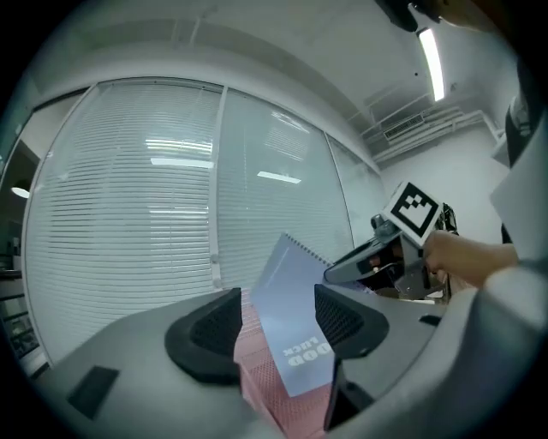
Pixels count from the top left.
Tell me which of the spot at pixel 297,162 and the spot at pixel 156,214 sits nearer to the lens. Tell me briefly.
The spot at pixel 156,214, it seems.
How far does the spot at pixel 348,120 sit from the spot at pixel 335,189? Answer in a sentence.
I get 194.2 cm.
Let me check the distance from the spot at pixel 366,148 to the spot at pixel 156,214. Tell me briefly.
Close to 308.8 cm.
